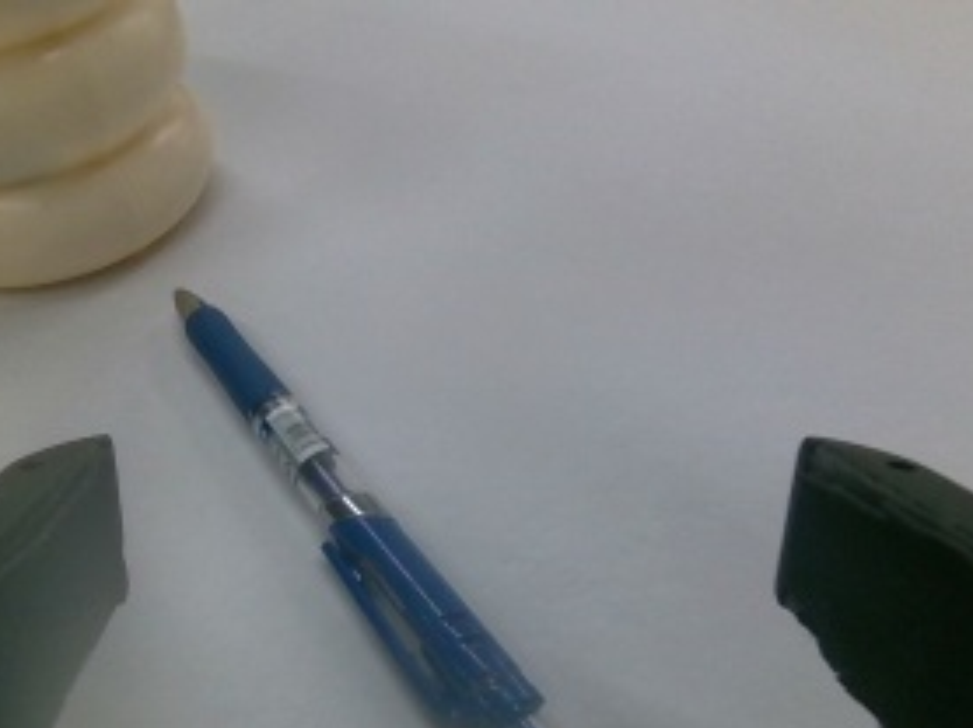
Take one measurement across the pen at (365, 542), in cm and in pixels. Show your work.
Physical size ≈ 1.5 cm
Opposite edges: (333, 570), (395, 518)
Size in pixels = √((395 - 333)² + (570 - 518)²) = 81 px
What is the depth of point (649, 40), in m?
0.299
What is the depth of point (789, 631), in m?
0.134
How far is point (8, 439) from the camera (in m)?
0.180
